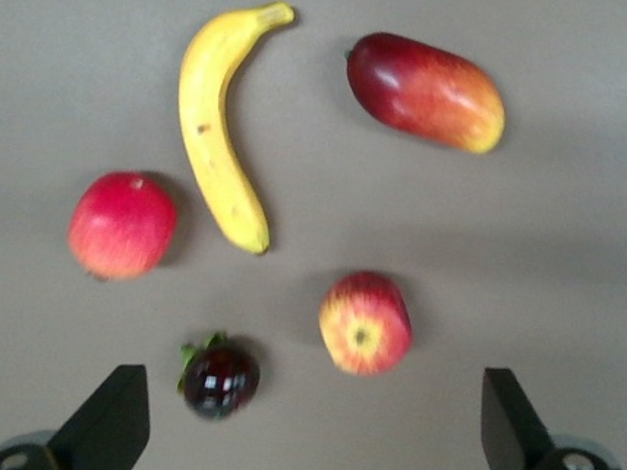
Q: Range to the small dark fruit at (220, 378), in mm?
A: 435 millimeters
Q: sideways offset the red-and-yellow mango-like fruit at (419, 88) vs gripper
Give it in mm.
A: 57 millimeters right
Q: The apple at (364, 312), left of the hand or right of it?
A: right
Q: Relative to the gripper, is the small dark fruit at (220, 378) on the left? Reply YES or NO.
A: YES
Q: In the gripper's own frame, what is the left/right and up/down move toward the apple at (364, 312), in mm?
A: 19 millimeters right, 50 millimeters down
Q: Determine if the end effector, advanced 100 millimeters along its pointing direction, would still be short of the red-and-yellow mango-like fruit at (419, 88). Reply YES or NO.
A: YES
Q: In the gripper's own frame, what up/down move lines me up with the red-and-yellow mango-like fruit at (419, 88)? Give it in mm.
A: 107 millimeters up
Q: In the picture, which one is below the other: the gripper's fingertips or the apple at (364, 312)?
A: the gripper's fingertips
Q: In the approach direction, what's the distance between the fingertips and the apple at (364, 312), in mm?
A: 235 millimeters
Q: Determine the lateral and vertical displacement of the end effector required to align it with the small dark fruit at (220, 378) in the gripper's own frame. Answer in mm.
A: 90 millimeters left, 111 millimeters down
